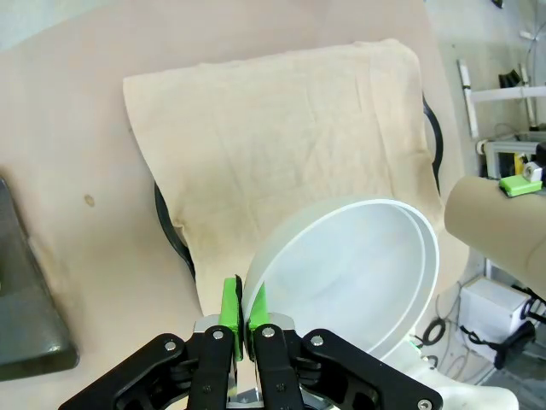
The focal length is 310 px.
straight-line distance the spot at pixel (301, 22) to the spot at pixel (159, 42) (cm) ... 18.9
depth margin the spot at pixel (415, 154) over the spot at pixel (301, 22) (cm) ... 7.1
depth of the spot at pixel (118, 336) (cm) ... 37.2
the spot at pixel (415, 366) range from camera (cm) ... 52.9
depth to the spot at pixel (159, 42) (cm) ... 32.4
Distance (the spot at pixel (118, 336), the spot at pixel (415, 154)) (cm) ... 51.1
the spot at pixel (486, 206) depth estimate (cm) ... 20.6
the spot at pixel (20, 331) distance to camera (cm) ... 32.4
